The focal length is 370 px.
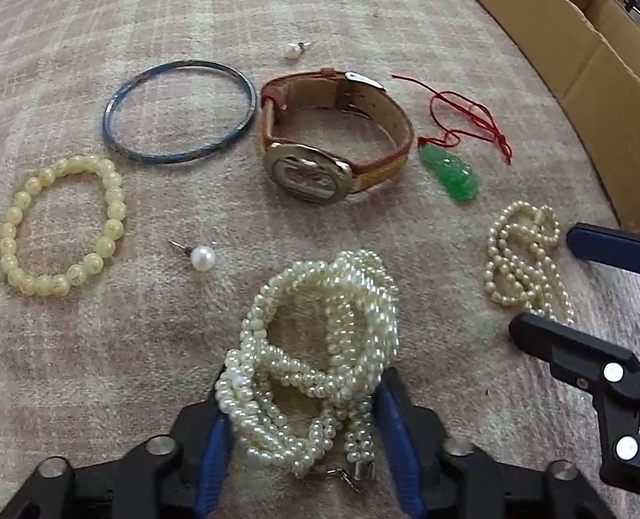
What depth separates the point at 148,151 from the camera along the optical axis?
13.6cm

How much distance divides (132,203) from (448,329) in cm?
12.5

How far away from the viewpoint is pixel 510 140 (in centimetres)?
16.9

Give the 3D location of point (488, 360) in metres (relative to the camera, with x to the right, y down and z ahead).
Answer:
(0.063, 0.037, 0.124)

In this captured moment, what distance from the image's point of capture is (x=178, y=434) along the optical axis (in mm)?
79

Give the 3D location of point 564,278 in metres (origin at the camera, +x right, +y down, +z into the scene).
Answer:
(0.113, 0.007, 0.144)

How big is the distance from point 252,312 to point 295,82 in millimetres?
92

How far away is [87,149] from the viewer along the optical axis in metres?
0.132

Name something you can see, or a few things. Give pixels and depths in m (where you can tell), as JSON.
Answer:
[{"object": "thick twisted white pearl necklace", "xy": [315, 347]}, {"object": "strand", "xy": [523, 262]}, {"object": "blue bangle", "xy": [178, 120]}, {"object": "jade pendant", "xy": [451, 172], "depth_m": 0.148}, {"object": "yellow bead bracelet", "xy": [63, 223]}, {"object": "watch", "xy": [333, 141], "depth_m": 0.149}]

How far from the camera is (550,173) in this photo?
0.541ft

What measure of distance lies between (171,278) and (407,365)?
0.279ft

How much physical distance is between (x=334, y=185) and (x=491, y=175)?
0.080m

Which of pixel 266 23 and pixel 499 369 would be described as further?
pixel 266 23

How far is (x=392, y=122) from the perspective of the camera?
5.68 inches

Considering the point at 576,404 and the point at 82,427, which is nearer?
the point at 82,427

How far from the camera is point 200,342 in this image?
4.44 inches

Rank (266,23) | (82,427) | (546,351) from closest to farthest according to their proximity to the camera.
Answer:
(82,427) < (546,351) < (266,23)

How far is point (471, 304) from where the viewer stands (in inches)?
5.18
